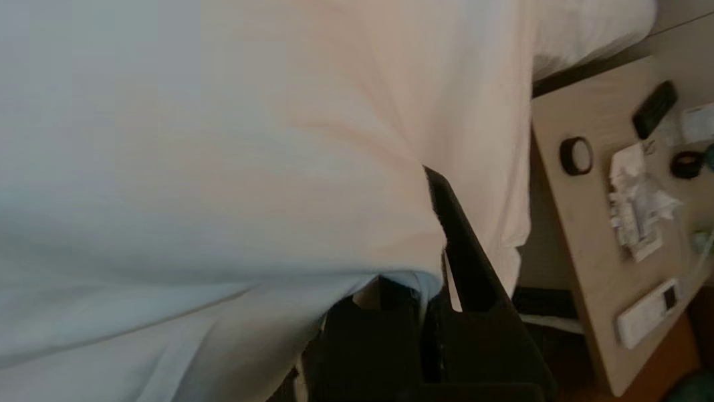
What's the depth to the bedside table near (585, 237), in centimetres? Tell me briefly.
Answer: The estimated depth of the bedside table near (585, 237) from the camera is 61.9 centimetres.
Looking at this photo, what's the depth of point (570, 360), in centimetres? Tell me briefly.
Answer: The distance between the lens and point (570, 360) is 80.4 centimetres.
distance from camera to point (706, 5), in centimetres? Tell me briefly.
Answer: The range from the camera to point (706, 5) is 73.3 centimetres.
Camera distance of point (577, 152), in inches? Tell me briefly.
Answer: The estimated depth of point (577, 152) from the camera is 23.6 inches.
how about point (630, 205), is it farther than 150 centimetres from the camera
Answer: No.
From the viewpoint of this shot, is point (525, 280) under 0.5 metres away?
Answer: No.
